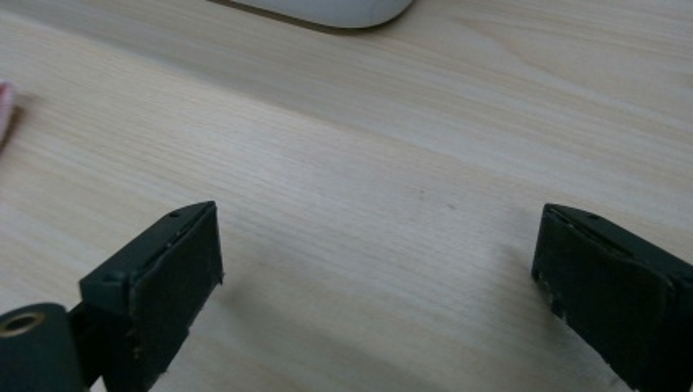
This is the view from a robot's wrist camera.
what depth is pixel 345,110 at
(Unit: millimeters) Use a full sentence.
Measured from the camera, pixel 345,110 is 132 mm away.
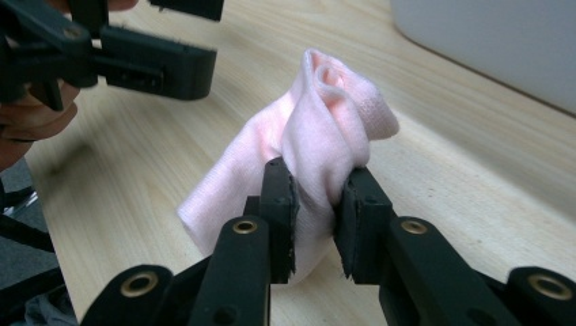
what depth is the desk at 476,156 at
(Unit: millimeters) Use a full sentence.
Measured from the camera, the desk at 476,156 is 136 mm away.
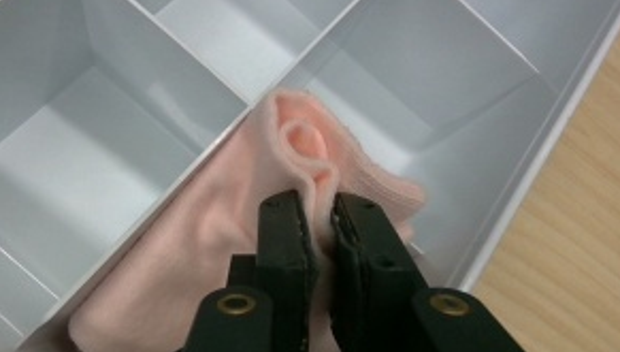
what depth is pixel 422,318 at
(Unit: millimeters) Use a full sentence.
Measured from the camera, pixel 422,318 is 65 mm away.
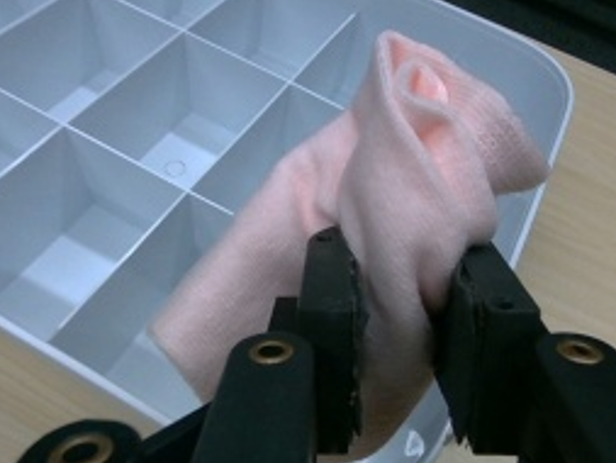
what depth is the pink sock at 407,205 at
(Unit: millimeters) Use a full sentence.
Measured from the camera, the pink sock at 407,205 is 84 mm away.
